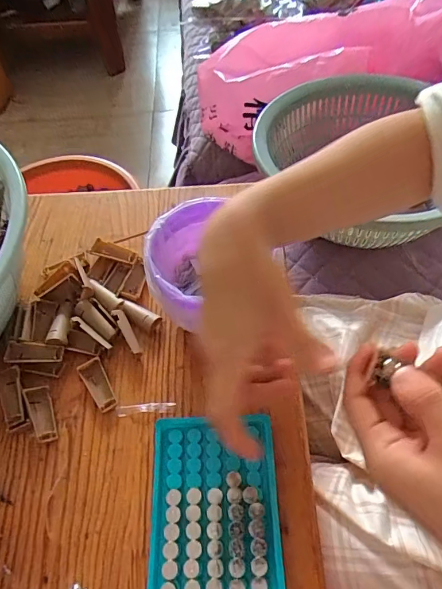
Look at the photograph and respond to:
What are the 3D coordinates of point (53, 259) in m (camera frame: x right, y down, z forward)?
(-0.183, -0.039, 0.462)

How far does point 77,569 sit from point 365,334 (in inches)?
12.33

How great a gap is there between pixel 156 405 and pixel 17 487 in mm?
127

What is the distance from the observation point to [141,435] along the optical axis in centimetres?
36.2

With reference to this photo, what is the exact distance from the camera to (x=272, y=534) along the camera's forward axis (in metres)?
0.306

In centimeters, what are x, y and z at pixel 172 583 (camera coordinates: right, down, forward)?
(-3.3, 19.9, 29.1)

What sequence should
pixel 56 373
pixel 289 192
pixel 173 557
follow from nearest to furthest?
pixel 289 192 < pixel 173 557 < pixel 56 373

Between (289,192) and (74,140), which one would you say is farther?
(74,140)

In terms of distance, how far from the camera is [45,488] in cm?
34.0

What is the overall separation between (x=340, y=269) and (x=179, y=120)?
0.516m

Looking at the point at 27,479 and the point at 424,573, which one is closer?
the point at 424,573

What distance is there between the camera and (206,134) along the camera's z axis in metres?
0.717

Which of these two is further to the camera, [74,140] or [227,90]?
[74,140]

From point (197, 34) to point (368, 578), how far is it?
3.054 ft

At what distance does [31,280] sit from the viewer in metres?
0.444

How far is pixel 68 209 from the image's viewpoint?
1.660 feet

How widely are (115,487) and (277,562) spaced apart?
136mm

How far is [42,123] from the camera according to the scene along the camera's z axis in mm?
1410

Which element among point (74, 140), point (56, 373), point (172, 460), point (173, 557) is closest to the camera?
point (173, 557)

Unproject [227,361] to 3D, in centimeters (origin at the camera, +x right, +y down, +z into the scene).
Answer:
(0.3, 3.8, 24.0)

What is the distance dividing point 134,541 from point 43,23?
1.605 meters

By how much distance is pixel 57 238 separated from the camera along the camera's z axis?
0.483 metres

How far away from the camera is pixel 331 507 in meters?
0.336
